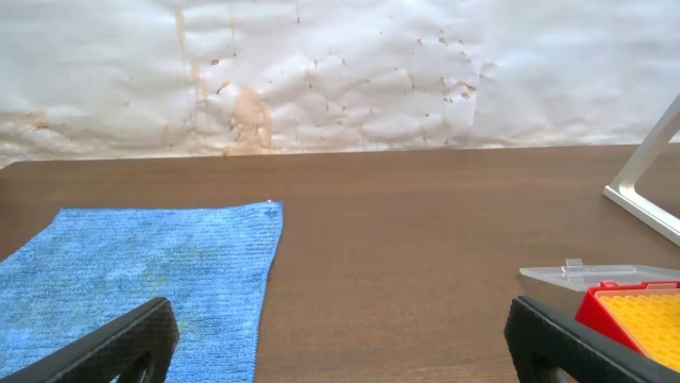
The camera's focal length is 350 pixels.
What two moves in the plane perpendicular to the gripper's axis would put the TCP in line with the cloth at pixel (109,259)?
Left: 25.7 centimeters, then down: 15.7 centimeters.
